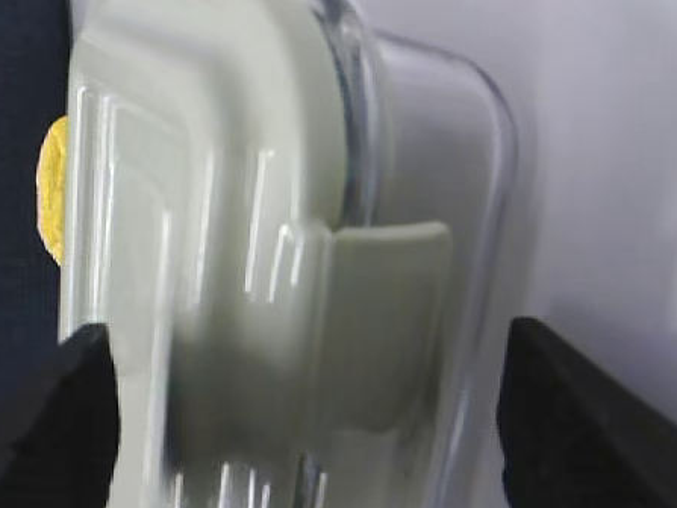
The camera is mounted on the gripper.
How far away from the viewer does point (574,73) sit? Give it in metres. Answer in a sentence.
The camera is separated from point (574,73) by 0.120 m.

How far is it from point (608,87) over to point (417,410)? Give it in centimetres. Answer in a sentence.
A straight line from point (608,87) to point (417,410) would be 5.7 cm long.

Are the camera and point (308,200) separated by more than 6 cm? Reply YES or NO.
YES

